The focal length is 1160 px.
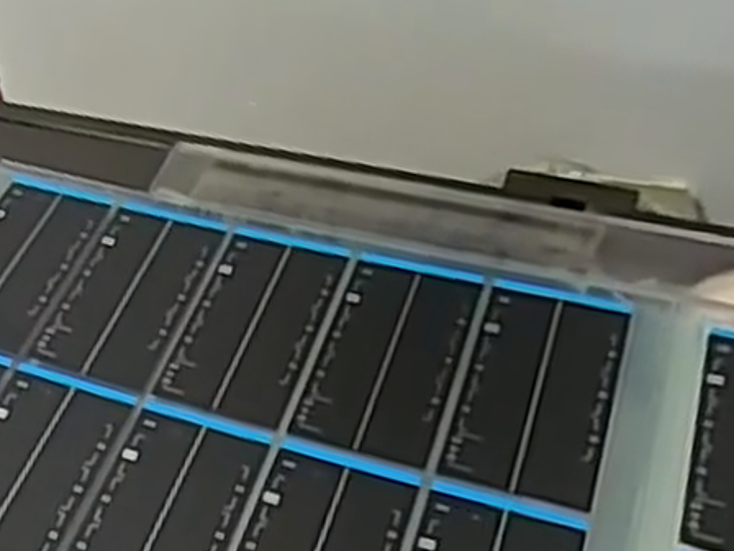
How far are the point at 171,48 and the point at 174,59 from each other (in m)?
0.010

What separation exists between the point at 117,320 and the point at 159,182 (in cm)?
8.9

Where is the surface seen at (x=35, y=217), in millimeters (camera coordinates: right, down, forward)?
(-140, -25, 479)

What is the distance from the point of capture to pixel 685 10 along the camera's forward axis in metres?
0.851

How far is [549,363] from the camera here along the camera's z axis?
1.427ft

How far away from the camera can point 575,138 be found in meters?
0.918

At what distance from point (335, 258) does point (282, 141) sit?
49.3 centimetres

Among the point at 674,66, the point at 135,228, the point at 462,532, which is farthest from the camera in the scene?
the point at 674,66

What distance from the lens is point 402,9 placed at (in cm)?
90.3

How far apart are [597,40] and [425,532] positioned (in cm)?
58.0

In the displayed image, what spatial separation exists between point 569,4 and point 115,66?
1.091ft

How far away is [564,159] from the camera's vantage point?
917mm

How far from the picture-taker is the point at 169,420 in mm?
407

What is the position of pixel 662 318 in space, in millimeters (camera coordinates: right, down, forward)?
(101, 16, 451)

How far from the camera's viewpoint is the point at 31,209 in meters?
0.482

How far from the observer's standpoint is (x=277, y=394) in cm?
42.0

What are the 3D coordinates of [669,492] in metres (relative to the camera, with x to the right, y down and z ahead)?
(0.091, 0.069, 0.398)

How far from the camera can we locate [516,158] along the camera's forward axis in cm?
93.3

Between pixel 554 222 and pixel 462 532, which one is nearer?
pixel 462 532

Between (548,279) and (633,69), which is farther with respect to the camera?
(633,69)

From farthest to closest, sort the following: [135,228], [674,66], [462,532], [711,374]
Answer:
[674,66] → [135,228] → [711,374] → [462,532]

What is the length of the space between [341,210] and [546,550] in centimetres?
16.8

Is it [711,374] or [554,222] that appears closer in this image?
[711,374]
